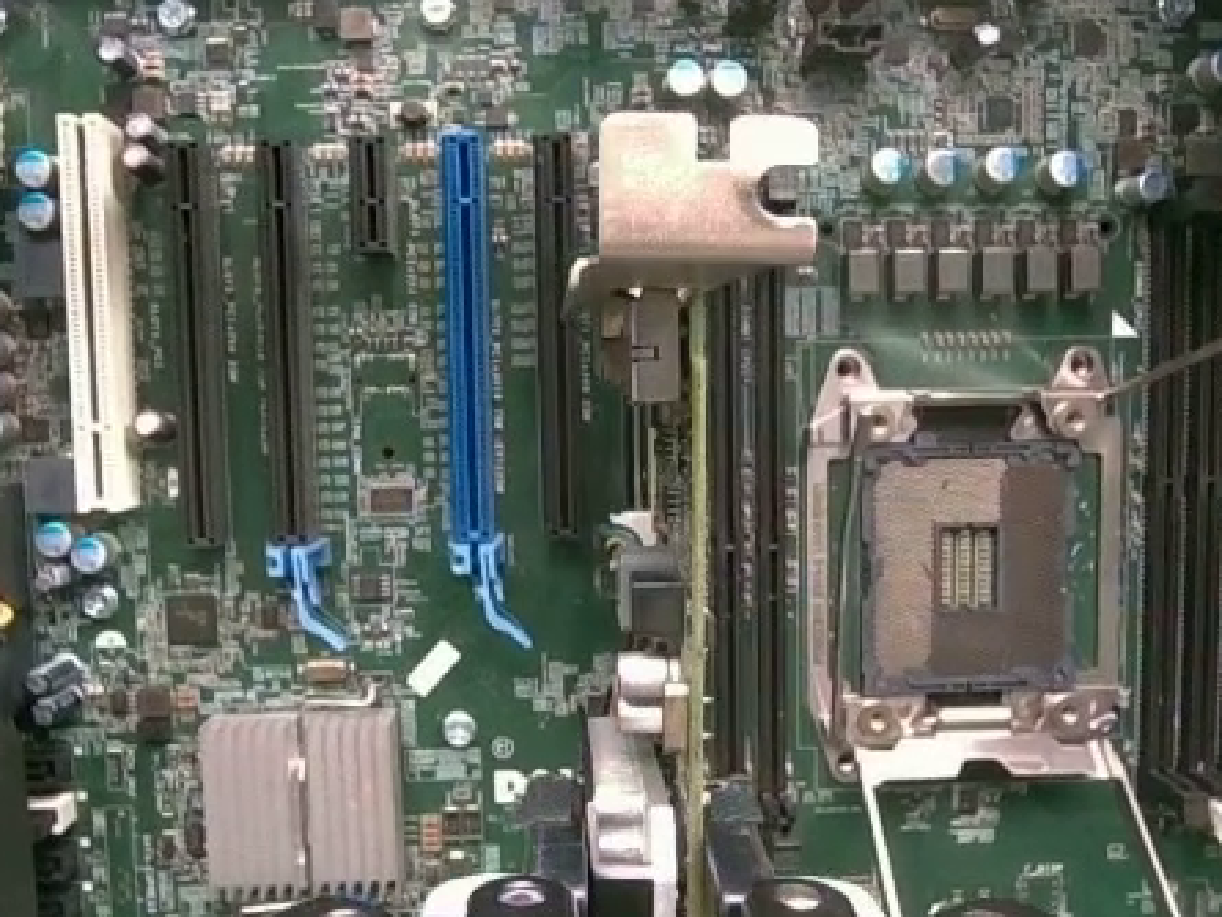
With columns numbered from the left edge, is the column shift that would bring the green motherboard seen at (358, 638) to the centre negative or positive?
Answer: positive
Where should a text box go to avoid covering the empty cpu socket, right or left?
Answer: left
